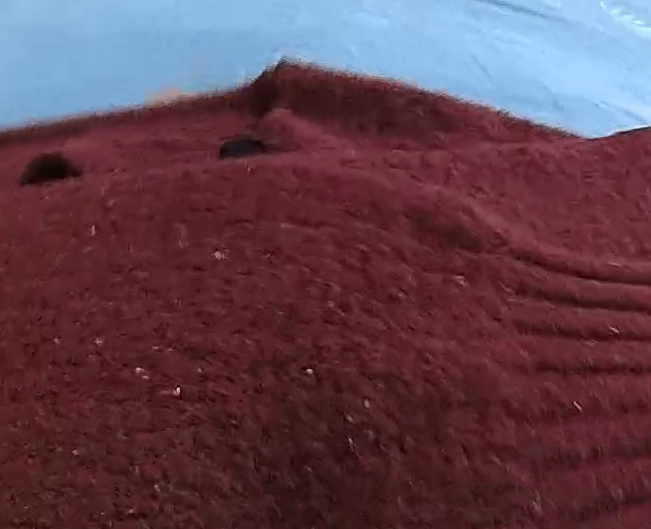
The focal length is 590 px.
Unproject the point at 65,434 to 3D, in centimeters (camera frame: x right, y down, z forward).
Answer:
(-6.0, 3.3, 11.9)

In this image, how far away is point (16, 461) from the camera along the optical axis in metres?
0.11

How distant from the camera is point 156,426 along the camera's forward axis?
0.12 m

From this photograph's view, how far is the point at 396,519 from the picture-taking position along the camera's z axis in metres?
0.11

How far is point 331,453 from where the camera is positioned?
0.12m

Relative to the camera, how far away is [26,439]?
117 mm

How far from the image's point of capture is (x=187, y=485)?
0.12 meters

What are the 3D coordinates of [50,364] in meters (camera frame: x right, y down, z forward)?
(-0.067, 0.019, 0.129)

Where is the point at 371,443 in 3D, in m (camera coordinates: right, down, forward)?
(0.009, 0.036, 0.116)

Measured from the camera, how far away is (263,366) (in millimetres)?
127

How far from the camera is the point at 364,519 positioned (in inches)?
4.32

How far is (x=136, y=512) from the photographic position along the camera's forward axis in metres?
0.11
